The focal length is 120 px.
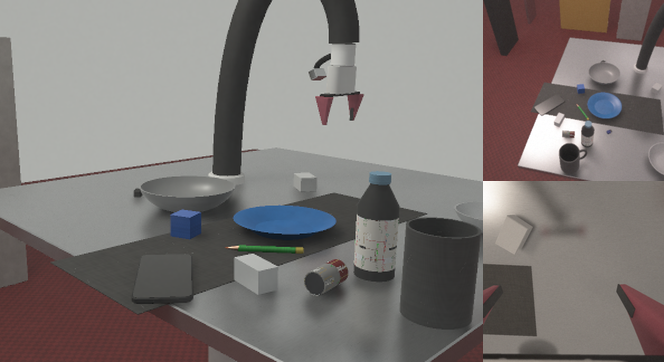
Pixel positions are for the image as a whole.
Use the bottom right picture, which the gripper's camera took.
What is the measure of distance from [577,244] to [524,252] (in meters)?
0.112

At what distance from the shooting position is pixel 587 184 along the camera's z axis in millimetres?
210

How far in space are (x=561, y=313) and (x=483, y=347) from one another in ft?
0.982

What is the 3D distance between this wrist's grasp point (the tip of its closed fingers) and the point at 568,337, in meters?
0.322

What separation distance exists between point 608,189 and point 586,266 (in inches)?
5.78

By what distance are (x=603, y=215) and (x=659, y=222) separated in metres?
0.109

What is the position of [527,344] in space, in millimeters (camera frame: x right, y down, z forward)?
(-148, 237, 389)

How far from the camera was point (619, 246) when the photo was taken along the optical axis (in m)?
0.261

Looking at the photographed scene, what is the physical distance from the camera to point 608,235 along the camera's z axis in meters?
0.249

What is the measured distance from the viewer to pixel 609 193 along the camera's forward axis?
0.715 ft

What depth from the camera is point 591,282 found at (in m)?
0.296

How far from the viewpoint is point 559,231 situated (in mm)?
240

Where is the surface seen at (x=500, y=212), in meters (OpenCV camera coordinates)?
(-0.135, -0.110, 0.218)

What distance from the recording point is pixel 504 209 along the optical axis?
0.217m

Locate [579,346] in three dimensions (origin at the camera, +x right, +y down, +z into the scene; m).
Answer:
(0.019, 0.242, 0.402)

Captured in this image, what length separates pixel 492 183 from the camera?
19.9cm

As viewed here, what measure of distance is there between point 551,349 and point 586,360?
431 mm

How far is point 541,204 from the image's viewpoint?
21.7 cm

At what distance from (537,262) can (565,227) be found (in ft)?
0.311
